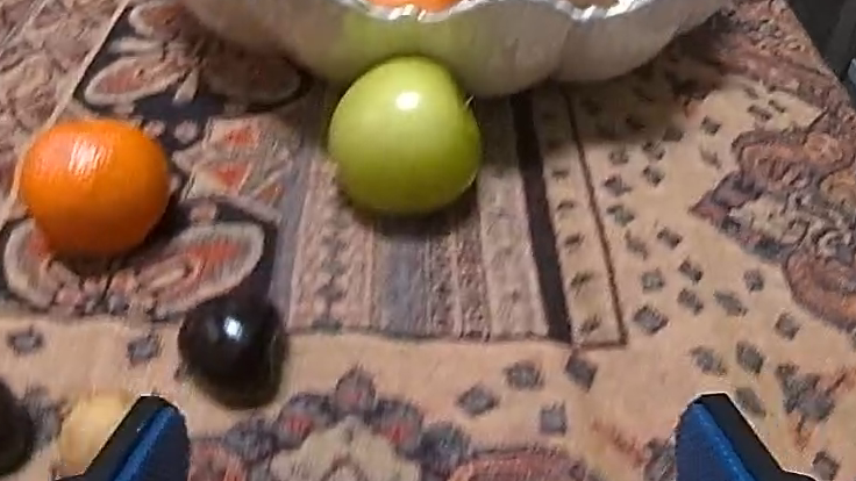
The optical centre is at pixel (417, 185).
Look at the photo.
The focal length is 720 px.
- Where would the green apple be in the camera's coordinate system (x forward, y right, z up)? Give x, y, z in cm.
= 20.7, -0.8, 2.1
